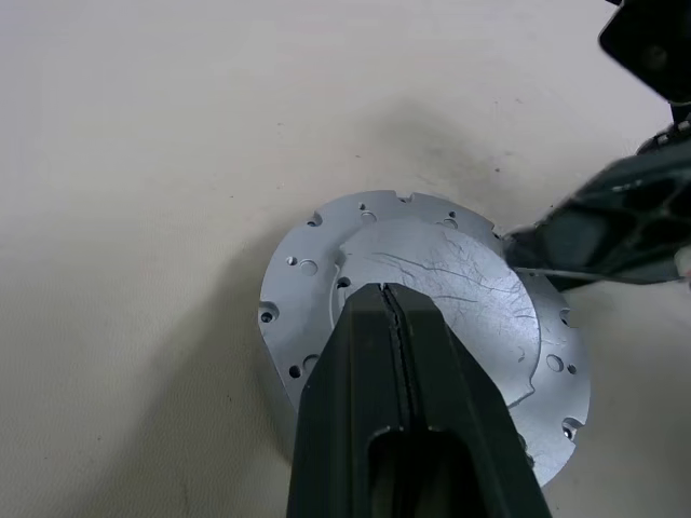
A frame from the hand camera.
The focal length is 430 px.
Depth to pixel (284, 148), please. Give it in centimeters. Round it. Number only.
19
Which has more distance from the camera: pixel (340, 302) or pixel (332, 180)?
pixel (332, 180)
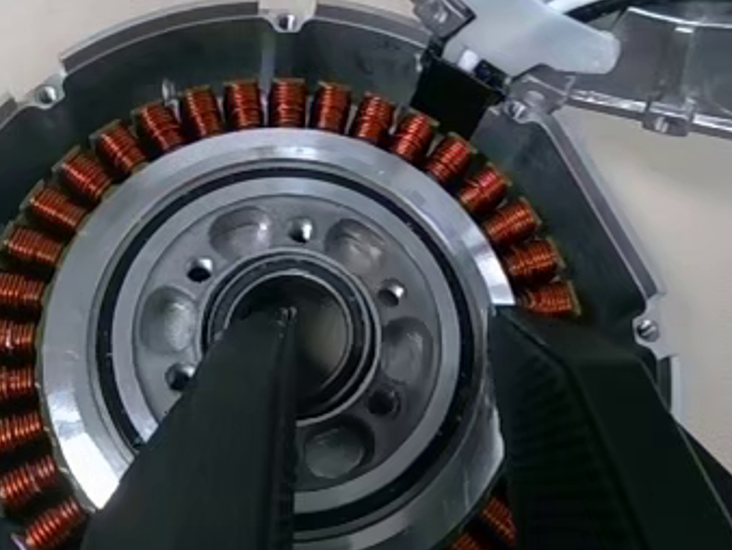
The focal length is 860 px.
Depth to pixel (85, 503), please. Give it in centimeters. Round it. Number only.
10
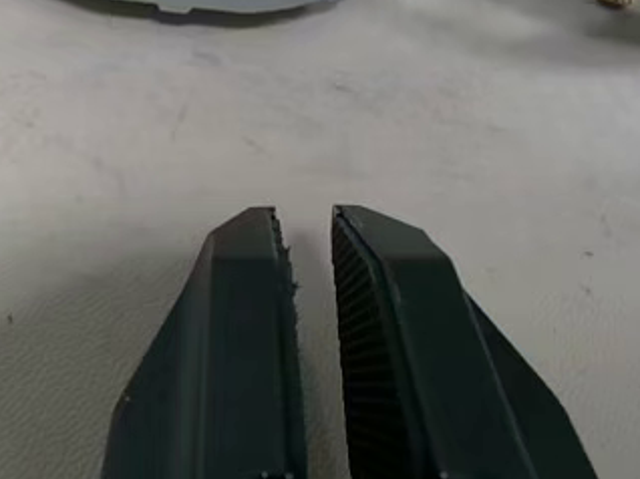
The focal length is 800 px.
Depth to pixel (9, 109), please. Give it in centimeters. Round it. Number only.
12
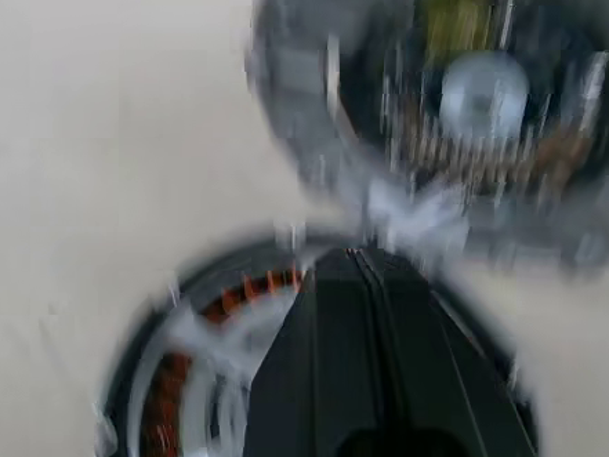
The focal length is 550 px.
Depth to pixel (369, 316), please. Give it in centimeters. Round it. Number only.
7
